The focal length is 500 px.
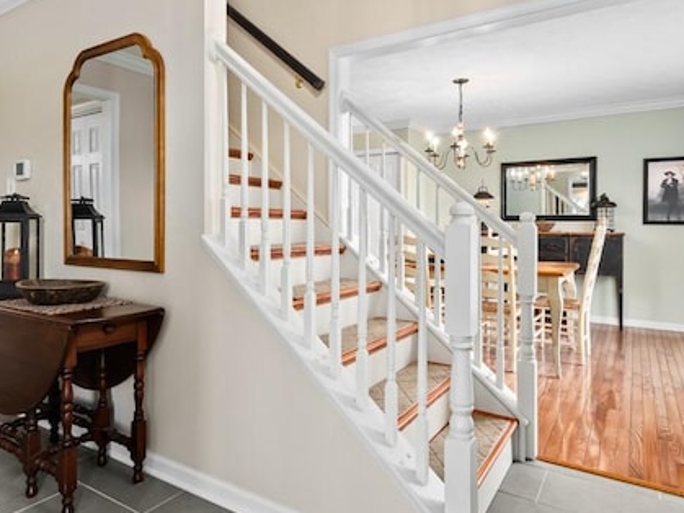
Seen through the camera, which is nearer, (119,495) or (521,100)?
(119,495)

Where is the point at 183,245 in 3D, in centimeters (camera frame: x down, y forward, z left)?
(-4, 200, 64)

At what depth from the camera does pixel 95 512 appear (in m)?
1.83

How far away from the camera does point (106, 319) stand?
1806 millimetres

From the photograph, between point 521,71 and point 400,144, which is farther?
point 521,71

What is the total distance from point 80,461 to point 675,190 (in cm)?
578

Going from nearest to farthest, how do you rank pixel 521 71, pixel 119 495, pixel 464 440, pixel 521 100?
pixel 464 440
pixel 119 495
pixel 521 71
pixel 521 100

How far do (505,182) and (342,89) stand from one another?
157 inches

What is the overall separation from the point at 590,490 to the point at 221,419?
151 centimetres

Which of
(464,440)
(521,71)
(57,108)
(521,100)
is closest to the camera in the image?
(464,440)

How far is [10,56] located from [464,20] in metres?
2.48

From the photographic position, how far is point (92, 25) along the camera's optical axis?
229 centimetres

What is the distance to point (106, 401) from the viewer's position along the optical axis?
7.10 feet

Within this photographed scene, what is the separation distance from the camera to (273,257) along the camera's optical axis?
2.14m

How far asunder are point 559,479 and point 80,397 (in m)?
2.24

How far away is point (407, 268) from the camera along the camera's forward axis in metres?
3.81

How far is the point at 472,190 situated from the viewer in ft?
21.1

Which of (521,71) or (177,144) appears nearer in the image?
(177,144)

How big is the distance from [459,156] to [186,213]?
3212 millimetres

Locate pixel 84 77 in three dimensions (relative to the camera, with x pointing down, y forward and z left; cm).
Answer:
(-86, 232, 124)

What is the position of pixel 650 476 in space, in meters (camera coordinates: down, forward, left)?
(0.93, 2.25, -1.31)

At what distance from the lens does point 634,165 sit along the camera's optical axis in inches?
217

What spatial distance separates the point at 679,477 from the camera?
7.36 ft
